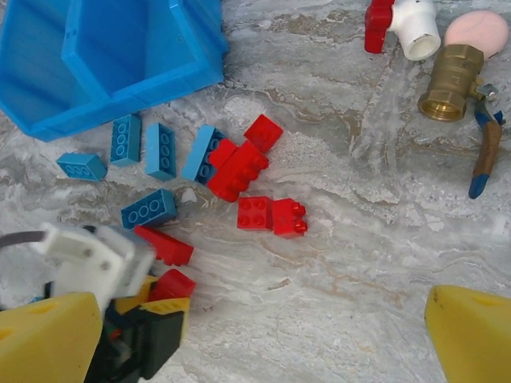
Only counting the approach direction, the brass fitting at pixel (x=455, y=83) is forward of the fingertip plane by 8 inches.
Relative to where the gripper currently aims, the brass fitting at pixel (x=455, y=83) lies 6 inches to the right and 1 inch up.
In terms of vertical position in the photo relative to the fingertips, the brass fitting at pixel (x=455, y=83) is further up.
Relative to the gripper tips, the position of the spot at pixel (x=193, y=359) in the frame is lower.
